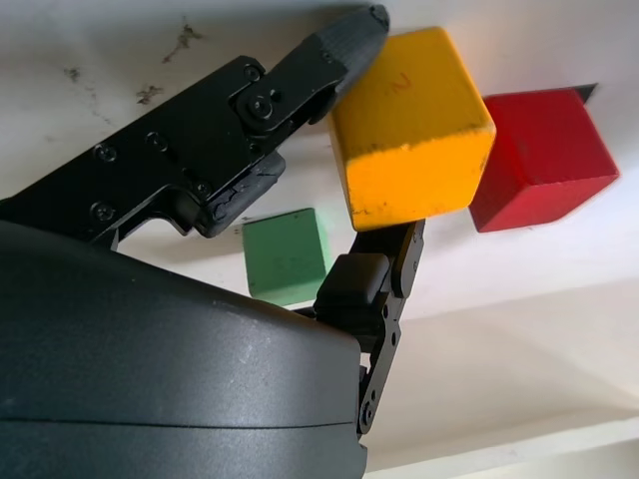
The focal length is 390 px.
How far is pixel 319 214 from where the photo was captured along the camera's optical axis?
260 mm

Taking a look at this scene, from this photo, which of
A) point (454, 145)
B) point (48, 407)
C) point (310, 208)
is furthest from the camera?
point (310, 208)

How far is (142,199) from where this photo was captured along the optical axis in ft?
0.25

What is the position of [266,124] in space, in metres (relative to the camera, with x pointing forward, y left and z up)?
(0.088, 0.014, 0.026)

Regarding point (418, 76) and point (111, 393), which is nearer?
point (111, 393)

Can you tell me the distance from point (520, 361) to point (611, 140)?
53.9cm

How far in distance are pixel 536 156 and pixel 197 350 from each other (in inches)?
6.40

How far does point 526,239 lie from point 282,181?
284mm

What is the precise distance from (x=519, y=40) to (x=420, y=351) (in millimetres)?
612

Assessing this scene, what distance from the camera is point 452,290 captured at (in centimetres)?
54.3

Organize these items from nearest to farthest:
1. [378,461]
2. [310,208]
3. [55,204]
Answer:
1. [55,204]
2. [310,208]
3. [378,461]

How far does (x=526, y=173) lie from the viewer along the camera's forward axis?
0.541 feet

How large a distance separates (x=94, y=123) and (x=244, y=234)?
11.4 cm

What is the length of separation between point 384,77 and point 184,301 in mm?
101

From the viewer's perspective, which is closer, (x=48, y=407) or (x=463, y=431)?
(x=48, y=407)

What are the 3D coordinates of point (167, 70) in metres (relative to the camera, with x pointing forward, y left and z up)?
(0.138, 0.057, 0.060)

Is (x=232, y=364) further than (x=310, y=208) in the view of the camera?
No

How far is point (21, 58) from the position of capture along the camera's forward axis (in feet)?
0.41

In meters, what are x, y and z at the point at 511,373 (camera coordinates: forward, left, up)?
(0.667, -0.315, -0.228)

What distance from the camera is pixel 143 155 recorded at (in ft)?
0.25

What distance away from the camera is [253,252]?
24.5cm

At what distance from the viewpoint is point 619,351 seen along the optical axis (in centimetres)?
66.0

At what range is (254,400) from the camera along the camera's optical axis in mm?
71
